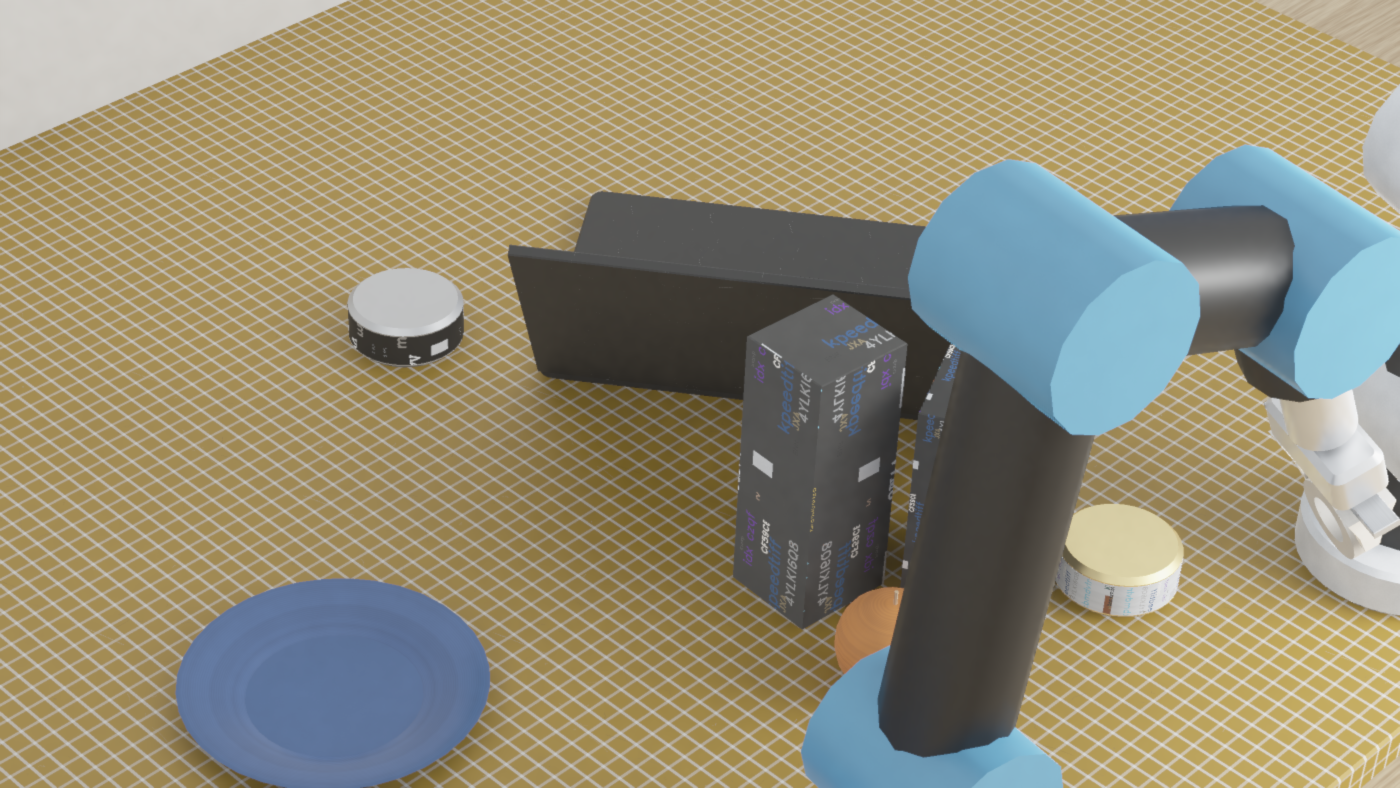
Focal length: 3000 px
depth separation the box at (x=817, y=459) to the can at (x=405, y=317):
1 foot
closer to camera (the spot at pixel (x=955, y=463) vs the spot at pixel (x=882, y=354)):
the spot at pixel (x=955, y=463)
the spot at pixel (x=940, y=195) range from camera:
8 feet
